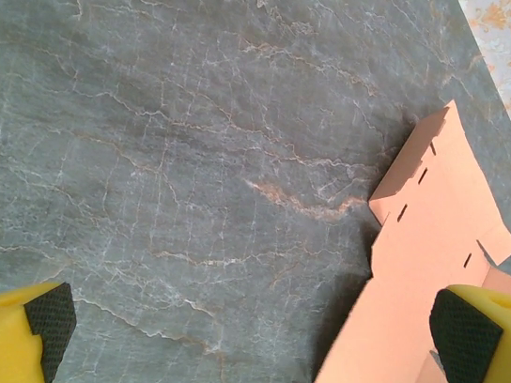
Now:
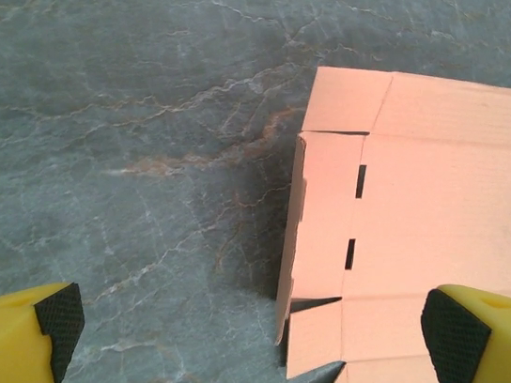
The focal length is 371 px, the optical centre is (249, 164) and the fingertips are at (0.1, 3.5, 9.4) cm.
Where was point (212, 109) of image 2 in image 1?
[320, 173]
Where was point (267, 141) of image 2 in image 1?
[339, 214]
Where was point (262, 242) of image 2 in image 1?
[303, 284]
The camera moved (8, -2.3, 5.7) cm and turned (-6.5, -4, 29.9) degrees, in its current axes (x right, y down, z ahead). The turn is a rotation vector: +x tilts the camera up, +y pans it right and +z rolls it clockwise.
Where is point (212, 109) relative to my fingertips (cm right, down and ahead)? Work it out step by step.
Same point in image 1: (320, 173)
Lens distortion: small
Without the rotation = (320, 173) rotated by (6.5, 4, -29.9) degrees = (331, 88)
Parallax in x = 331 - 212 = 119 px
Pixels from centre = 331 - 249 = 82 px
Depth = (focal length * move right - pixels from centre * move ahead) / parallax = (371 * 8 - 82 * 5.7) / 119 = (2968 - 467.4) / 119 = 2500.6 / 119 = 21.0 cm
Right of the camera = (x - centre x) * depth / focal length = (212 - 249) * 21.0 / 371 = -2.1 cm
Down from the camera = (y - centre y) * depth / focal length = (109 - 164) * 21.0 / 371 = -3.1 cm
Offset = (right, down, depth) - fingertips = (-2.1, -3.1, 21.0) - (0.1, 3.5, 9.4) = (-2.2, -6.6, 11.6) cm
Is that point where the fingertips would close? no
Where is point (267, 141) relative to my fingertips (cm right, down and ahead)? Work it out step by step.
Same point in image 1: (339, 214)
Lens distortion: small
Without the rotation = (339, 214) rotated by (6.5, 4, -29.9) degrees = (368, 115)
Parallax in x = 368 - 267 = 101 px
Pixels from centre = 368 - 249 = 119 px
Depth = (focal length * move right - pixels from centre * move ahead) / parallax = (371 * 8 - 119 * 5.7) / 101 = (2968 - 678.3) / 101 = 2289.7 / 101 = 22.7 cm
Right of the camera = (x - centre x) * depth / focal length = (267 - 249) * 22.7 / 371 = 1.1 cm
Down from the camera = (y - centre y) * depth / focal length = (141 - 164) * 22.7 / 371 = -1.4 cm
Offset = (right, down, depth) - fingertips = (1.1, -1.4, 22.7) - (0.1, 3.5, 9.4) = (1.0, -4.9, 13.3) cm
Is that point where the fingertips would close? no
